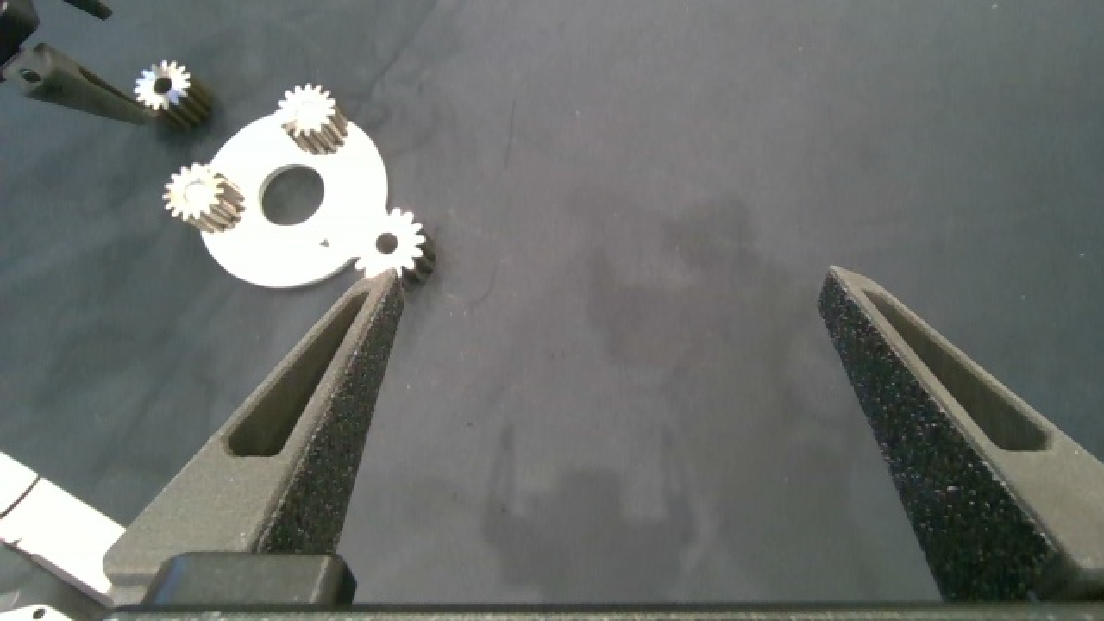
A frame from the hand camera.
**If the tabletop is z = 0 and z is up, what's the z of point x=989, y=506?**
approx. 0.296 m

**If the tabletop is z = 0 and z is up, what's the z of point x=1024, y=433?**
approx. 0.290 m

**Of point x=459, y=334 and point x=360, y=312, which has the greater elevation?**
point x=360, y=312

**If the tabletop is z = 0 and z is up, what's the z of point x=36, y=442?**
approx. 0.000 m

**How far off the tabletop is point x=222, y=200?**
approx. 0.030 m

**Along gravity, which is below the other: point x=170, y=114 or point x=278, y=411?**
point x=170, y=114

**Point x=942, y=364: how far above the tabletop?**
approx. 0.278 m

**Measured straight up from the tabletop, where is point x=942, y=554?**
approx. 0.283 m

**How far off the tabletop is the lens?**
approx. 0.376 m

